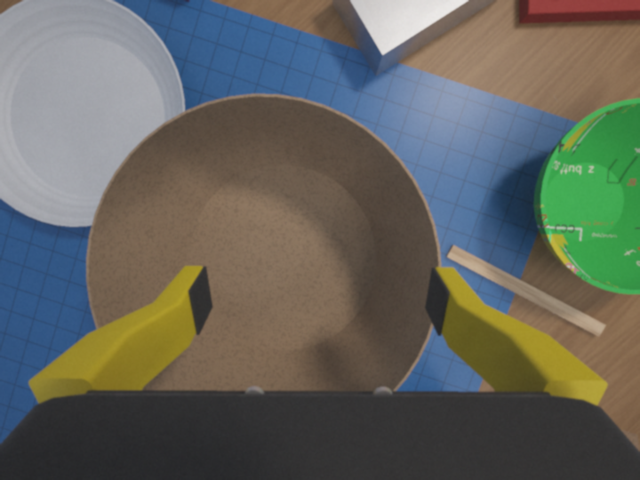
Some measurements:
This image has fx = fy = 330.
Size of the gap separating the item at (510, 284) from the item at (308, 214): 2 in
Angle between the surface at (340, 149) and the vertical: 16°
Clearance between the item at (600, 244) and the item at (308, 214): 3 in
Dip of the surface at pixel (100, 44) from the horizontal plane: 1°
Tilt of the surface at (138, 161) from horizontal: 88°
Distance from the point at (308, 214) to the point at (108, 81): 8 in
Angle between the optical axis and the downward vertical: 3°
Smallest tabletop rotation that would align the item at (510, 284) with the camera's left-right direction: 28°
